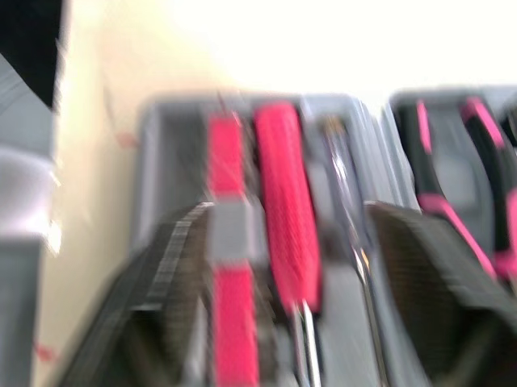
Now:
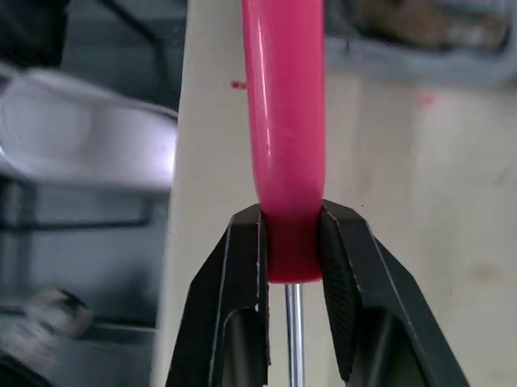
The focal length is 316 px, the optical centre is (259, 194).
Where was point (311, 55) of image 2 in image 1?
moved
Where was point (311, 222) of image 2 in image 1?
moved
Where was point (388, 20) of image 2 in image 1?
out of view
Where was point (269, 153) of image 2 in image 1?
moved
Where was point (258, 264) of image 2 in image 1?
on the gripper
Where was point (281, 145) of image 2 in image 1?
moved
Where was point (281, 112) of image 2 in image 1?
moved
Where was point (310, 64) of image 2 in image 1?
moved
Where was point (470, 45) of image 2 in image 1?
out of view
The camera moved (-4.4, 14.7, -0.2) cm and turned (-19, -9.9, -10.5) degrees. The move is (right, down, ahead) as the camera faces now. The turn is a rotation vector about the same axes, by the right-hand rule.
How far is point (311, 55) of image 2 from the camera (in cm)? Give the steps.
Same point in image 1: it moved, so can't triangulate
Depth by eye ≈ 8.2 cm
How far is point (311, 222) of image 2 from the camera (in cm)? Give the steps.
Same point in image 1: it moved, so can't triangulate
Depth by eye ≈ 8.5 cm
